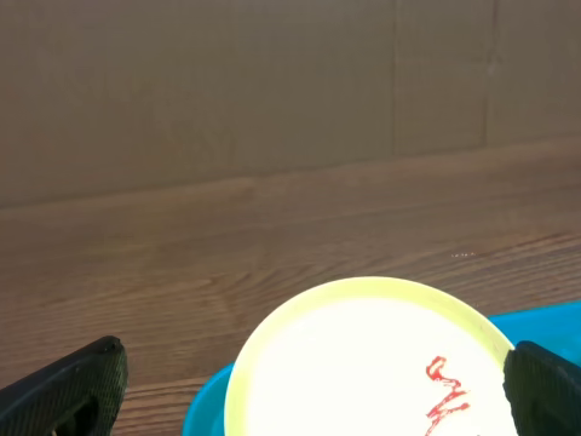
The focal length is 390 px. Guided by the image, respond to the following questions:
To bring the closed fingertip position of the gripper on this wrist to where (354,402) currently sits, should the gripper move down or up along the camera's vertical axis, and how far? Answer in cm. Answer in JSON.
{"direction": "down", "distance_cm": 8.2}

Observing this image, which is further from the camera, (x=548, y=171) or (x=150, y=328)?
(x=548, y=171)

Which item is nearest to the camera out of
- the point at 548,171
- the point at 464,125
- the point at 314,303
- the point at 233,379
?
the point at 233,379

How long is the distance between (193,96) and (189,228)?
7.92 inches

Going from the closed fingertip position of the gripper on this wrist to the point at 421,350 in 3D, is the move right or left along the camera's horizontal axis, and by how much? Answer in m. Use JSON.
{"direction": "right", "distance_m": 0.086}

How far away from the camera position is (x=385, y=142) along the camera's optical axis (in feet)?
1.998

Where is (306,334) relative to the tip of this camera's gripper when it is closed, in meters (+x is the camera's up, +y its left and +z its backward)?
(-0.051, -0.006, -0.190)

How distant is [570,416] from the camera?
0.227ft

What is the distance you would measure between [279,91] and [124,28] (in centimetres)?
21.8

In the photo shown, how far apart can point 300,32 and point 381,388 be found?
18.32 inches

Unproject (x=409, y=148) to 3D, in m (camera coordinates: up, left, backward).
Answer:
(0.110, -0.190, -0.613)

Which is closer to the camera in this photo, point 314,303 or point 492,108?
point 314,303

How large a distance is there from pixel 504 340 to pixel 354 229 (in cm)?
22.5

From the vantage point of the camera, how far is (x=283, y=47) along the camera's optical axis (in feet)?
1.789

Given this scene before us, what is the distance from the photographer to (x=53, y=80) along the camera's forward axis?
56.6 centimetres

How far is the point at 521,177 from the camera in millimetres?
504

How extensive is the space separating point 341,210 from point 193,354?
0.829ft

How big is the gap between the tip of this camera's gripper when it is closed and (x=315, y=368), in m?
0.185

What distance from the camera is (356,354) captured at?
0.891 feet

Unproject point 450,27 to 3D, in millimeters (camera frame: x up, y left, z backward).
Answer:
(266, -224, -533)

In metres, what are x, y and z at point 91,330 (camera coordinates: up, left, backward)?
(-0.101, 0.179, -0.366)

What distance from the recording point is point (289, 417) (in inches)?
9.51

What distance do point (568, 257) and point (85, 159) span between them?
0.646 m

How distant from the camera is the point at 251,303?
36.6 cm

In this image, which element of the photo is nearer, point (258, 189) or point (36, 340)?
point (36, 340)

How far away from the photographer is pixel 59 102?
0.579 meters

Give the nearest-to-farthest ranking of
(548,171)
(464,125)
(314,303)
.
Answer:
(314,303)
(548,171)
(464,125)
